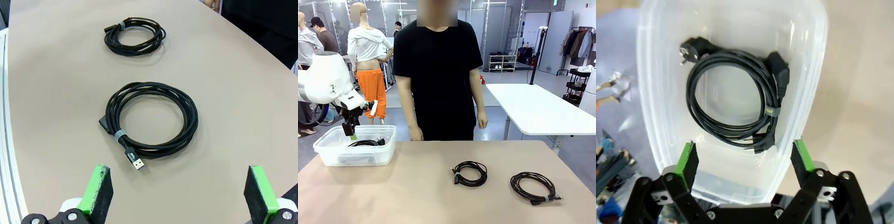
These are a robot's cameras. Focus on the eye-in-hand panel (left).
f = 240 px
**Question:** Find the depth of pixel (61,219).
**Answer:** 9 cm

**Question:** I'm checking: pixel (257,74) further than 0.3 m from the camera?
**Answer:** Yes

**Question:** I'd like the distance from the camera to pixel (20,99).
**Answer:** 44 cm

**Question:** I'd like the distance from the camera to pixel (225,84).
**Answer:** 46 cm

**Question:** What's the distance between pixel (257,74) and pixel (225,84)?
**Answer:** 9 cm

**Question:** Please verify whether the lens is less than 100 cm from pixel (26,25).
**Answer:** Yes

